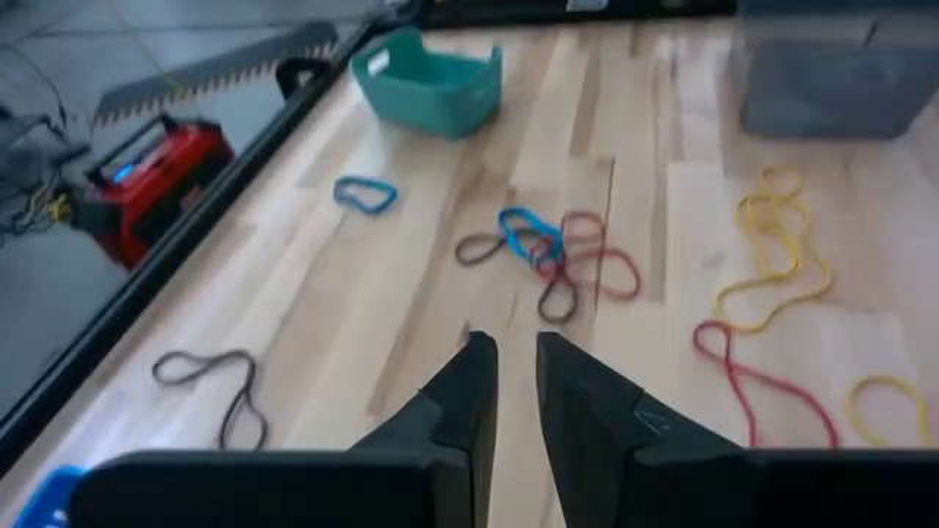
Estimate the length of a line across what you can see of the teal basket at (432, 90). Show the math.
Real size ≈ 16.4 cm
Edge pixels: (351, 64), (499, 98)
Apparent size = √((499 − 351)² + (98 − 64)²) = 152 px
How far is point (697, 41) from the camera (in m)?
0.53
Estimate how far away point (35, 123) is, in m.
2.64
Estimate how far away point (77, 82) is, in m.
3.14
